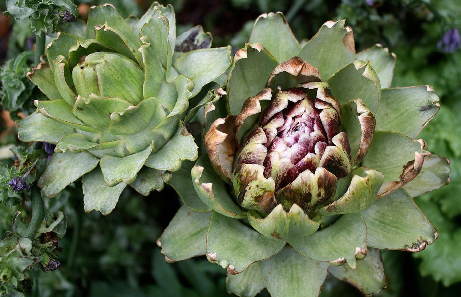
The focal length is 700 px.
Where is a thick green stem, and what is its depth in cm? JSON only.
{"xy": [35, 212], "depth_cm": 42.0}
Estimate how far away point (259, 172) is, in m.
0.385
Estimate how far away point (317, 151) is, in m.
0.394
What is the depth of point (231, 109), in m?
0.428
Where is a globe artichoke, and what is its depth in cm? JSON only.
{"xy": [121, 102], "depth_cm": 39.3}
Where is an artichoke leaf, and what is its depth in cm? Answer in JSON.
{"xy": [237, 244], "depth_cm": 40.7}
